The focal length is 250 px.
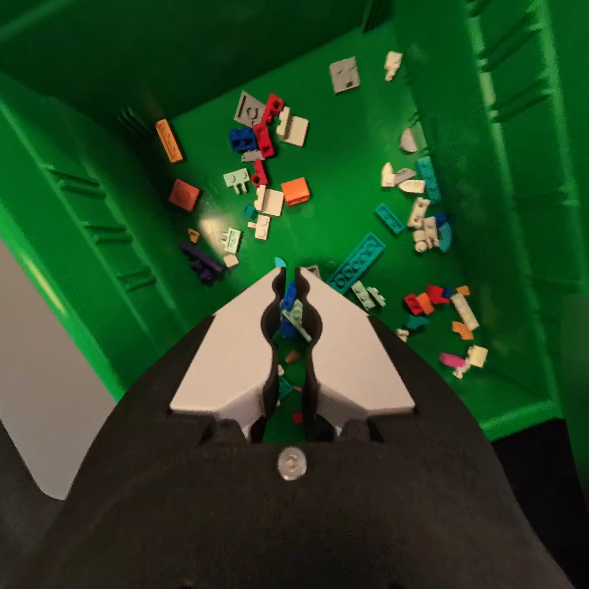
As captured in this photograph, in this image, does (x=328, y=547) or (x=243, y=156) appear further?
(x=243, y=156)

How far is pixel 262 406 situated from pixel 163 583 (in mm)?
37

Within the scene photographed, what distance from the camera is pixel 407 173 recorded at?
172mm

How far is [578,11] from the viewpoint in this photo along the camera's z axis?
8.5cm

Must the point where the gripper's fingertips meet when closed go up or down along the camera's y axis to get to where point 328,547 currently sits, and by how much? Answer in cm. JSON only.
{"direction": "down", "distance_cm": 5.6}

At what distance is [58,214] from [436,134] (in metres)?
0.205

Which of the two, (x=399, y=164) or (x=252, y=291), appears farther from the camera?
(x=399, y=164)

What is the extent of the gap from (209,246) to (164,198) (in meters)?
0.043

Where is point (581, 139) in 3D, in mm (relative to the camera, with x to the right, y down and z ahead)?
(115, -62, 99)

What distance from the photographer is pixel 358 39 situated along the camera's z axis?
155mm

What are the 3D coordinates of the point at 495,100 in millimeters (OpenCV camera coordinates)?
(98, -95, 121)

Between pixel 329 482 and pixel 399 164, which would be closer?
pixel 329 482

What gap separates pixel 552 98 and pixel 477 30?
0.160 feet

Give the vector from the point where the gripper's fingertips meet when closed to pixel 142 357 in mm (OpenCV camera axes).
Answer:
(-65, 42, -46)

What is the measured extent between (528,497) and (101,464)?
1.306 ft

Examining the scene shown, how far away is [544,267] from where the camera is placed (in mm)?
133

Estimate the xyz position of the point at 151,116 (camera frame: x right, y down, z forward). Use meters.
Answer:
(-0.087, -0.108, 0.150)

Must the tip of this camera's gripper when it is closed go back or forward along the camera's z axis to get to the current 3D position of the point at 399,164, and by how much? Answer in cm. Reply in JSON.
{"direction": "forward", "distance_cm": 2.1}

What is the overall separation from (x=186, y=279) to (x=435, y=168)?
0.186 meters

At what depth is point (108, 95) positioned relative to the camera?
4.93 inches

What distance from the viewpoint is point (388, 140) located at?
6.65 inches

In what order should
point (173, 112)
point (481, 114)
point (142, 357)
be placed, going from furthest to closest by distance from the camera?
point (173, 112), point (481, 114), point (142, 357)

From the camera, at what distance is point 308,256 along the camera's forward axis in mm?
184

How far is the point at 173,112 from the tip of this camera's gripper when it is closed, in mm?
125

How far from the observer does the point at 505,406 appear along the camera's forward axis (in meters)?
0.174

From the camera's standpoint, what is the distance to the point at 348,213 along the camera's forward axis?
7.03 inches

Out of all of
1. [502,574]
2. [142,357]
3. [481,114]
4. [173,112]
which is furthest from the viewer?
[173,112]
